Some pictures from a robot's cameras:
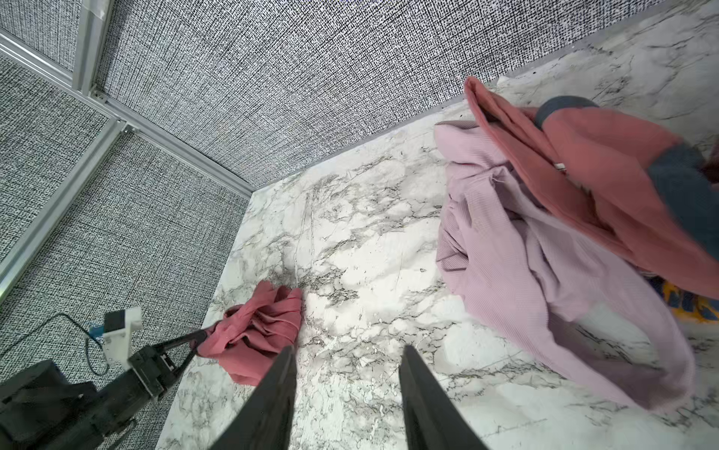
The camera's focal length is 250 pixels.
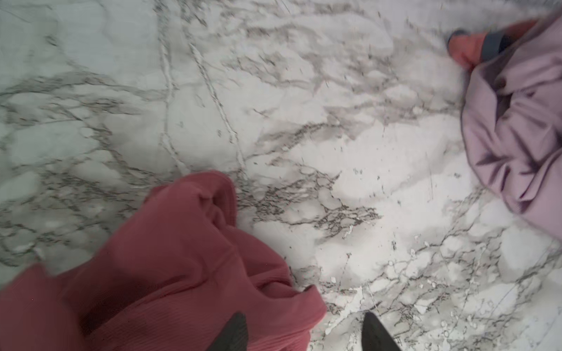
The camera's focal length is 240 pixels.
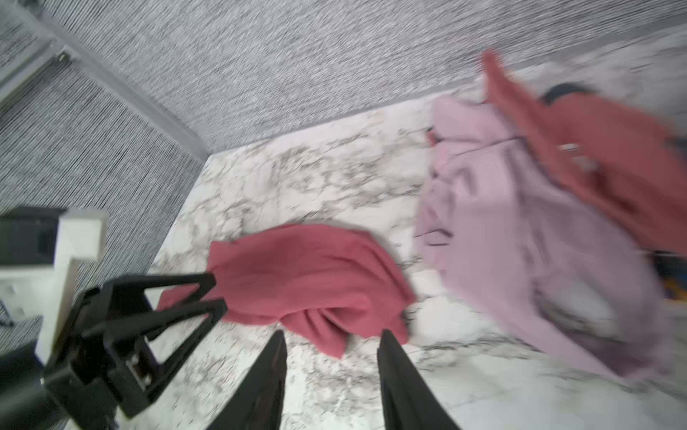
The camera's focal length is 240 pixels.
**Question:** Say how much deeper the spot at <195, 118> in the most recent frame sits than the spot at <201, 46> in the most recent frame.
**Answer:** 19.2 centimeters

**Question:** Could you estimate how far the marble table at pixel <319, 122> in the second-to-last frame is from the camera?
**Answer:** 25.0 centimeters

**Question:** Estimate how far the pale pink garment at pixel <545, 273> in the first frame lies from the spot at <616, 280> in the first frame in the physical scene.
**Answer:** 4.0 centimeters

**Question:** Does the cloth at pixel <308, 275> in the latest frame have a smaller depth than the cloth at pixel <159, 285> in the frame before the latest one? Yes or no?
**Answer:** No

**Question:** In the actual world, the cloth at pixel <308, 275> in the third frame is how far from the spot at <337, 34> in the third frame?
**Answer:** 40.3 centimeters

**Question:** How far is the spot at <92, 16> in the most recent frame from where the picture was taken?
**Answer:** 50.8 centimeters

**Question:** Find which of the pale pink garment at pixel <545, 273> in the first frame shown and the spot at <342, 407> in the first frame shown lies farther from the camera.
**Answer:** The spot at <342, 407> in the first frame shown

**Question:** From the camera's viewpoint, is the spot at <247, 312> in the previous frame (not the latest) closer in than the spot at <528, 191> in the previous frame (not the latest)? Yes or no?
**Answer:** Yes

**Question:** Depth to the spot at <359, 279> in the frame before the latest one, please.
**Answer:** 20.2 centimeters

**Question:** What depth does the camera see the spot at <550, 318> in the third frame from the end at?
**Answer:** 21.4 centimeters

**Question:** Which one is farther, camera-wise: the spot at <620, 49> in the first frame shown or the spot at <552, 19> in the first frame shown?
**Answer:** The spot at <552, 19> in the first frame shown

